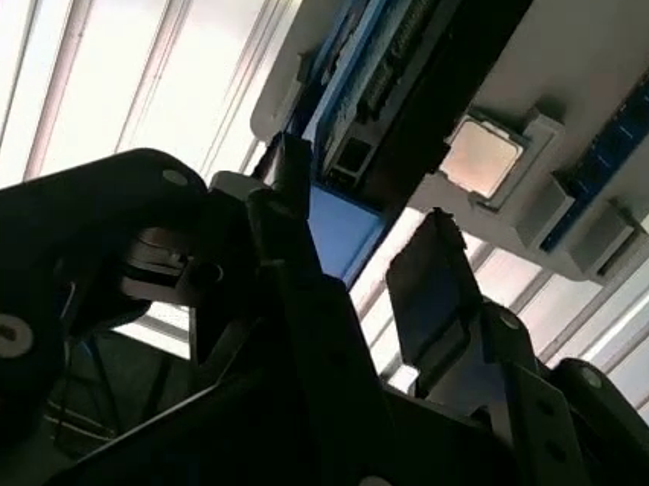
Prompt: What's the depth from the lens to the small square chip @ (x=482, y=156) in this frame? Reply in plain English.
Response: Depth: 291 millimeters.

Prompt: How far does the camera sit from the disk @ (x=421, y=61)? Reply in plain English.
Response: 131 millimeters from the camera.

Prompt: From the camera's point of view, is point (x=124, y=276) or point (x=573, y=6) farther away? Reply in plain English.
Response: Point (x=573, y=6) is the more distant one.

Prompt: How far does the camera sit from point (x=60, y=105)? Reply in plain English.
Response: 302 millimeters or so.

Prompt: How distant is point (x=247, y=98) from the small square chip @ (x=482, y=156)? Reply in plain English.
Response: I get 118 millimeters.

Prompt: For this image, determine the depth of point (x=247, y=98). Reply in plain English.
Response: Looks like 297 millimeters.

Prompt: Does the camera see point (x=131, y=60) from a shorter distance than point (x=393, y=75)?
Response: No.

